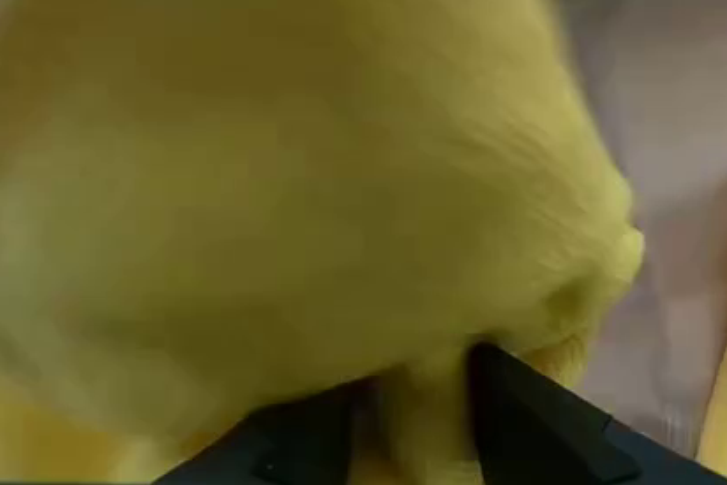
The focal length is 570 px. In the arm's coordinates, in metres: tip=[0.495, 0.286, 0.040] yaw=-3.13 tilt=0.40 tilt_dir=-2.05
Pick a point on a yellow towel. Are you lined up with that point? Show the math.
Yellow towel: pixel (413, 392)
Spot straight below the gripper: (418, 374)
Gap right in the image: about -0.005 m
Gap up in the image: about -0.001 m
Image right, in the arm's axes = (cos(yaw), sin(yaw)) = (cos(-3.13), sin(-3.13)) = (-1.000, -0.012)
Image up, in the arm's axes = (-sin(yaw), cos(yaw)) = (0.012, -1.000)
Move = gap right * image right + gap up * image up = -0.005 * (-1.000, -0.012) + (-0.001) * (0.012, -1.000) = (0.005, 0.001) m
New position = tip + move = (0.495, 0.286) + (0.005, 0.001) = (0.500, 0.287) m
Distance to move = sqrt(0.005^2 + 0.001^2) = 0.005 m
Lined up (within 0.02 m)? 0.005 < 0.02, so yes
